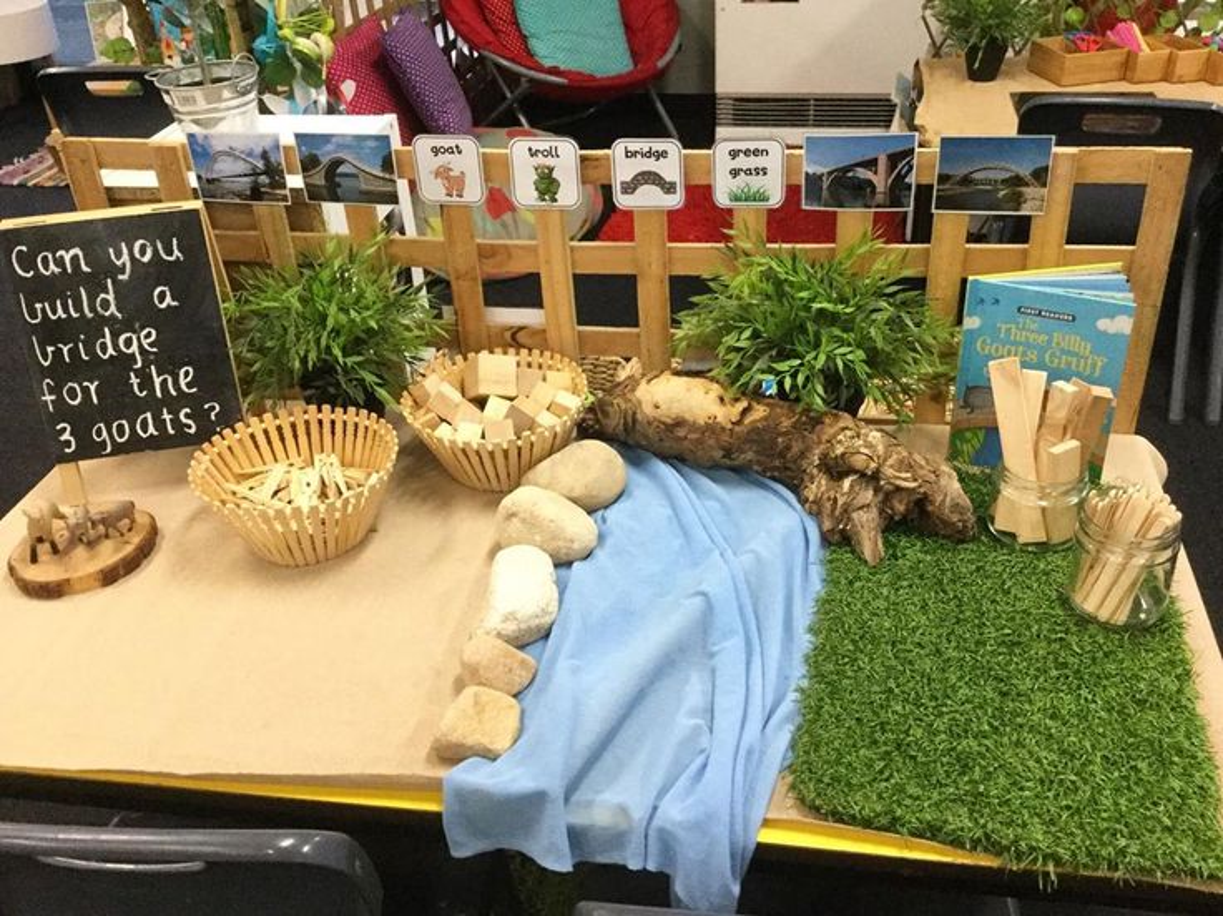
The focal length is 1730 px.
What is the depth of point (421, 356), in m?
1.858
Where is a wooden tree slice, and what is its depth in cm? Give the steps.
Pixel: (82, 562)
Edges: (14, 581), (157, 541)
Span in pixels = sqrt((157 - 14)^2 + (581 - 541)^2) = 148 px
Physical span: about 14.6 cm
Distance from the camera = focal length * physical span / span in pixels = 1730 * 14.6 / 148 = 170.7 cm
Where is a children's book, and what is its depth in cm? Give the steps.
Pixel: (1039, 341)
Edges: (952, 411), (1122, 273)
Span in pixels = sqrt((1122 - 952)^2 + (411 - 273)^2) = 219 px
Physical span: about 21.4 cm
Distance from the camera = focal length * physical span / span in pixels = 1730 * 21.4 / 219 = 169.1 cm
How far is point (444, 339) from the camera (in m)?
1.900
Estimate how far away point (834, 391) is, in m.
1.739
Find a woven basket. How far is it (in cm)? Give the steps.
Pixel: (303, 444)
Edges: (196, 492), (394, 466)
Span in pixels = sqrt((394 - 196)^2 + (492 - 466)^2) = 200 px
Physical span: about 20.3 cm
Distance from the camera = focal length * physical span / span in pixels = 1730 * 20.3 / 200 = 175.6 cm
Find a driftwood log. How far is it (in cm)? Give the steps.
Pixel: (790, 454)
Edges: (604, 391), (972, 517)
Span in pixels = sqrt((972 - 604)^2 + (517 - 391)^2) = 389 px
Physical span: about 38.9 cm
Distance from the camera = focal length * physical span / span in pixels = 1730 * 38.9 / 389 = 173.0 cm
